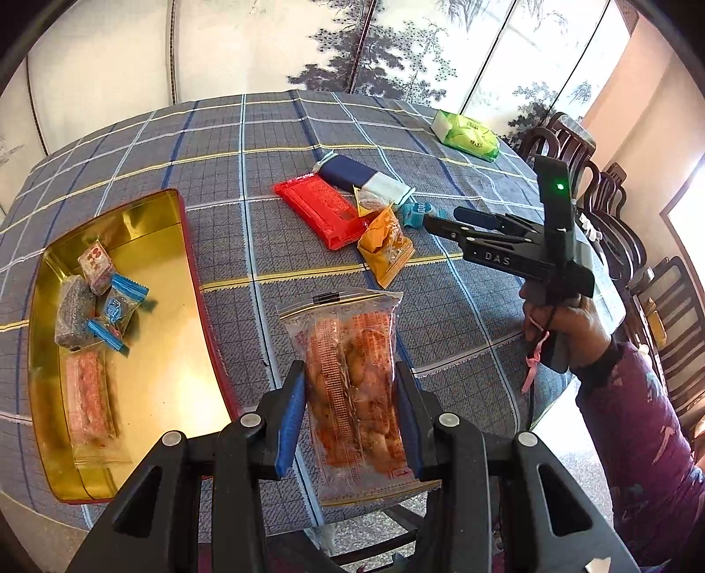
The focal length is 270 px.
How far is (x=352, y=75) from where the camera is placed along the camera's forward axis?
22.48 inches

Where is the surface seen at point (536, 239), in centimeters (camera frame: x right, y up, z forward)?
(17.0, 5.6, 20.2)

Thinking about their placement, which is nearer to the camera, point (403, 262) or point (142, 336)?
point (142, 336)

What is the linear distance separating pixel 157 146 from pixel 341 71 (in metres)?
0.54

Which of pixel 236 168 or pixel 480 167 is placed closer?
pixel 236 168

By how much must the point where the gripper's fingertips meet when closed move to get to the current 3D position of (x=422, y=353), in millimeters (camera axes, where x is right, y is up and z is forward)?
(62, -11, 94)

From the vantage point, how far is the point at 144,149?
29.0 centimetres

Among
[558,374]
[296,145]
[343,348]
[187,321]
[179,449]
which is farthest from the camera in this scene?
[296,145]

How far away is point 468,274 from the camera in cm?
28.6

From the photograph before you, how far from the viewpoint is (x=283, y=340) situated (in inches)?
8.07

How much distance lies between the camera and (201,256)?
0.22 metres

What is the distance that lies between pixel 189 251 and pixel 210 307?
0.05 m

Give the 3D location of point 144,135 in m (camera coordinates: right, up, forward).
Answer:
(-0.369, 0.296, 0.311)

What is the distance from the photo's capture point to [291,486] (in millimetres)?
153

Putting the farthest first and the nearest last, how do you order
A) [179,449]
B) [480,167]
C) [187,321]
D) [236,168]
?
[480,167], [236,168], [187,321], [179,449]

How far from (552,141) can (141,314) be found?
4.605 feet

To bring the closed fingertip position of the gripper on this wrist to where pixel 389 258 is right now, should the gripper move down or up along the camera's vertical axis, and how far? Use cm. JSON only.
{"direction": "up", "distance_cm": 7.2}

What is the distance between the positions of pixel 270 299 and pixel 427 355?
142mm

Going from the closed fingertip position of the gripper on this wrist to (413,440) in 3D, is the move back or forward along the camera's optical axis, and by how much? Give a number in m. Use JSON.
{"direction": "back", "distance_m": 0.055}

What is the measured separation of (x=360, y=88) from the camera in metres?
0.62

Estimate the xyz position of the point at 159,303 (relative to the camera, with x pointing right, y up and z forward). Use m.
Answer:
(-0.167, -0.002, 0.194)

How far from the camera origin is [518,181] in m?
0.48

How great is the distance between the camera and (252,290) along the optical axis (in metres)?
0.22

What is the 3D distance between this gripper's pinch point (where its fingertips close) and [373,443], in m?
0.04

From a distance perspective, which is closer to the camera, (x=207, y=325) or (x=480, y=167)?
(x=207, y=325)

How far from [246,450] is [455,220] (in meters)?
0.35

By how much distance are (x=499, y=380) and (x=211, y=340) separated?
0.25 meters
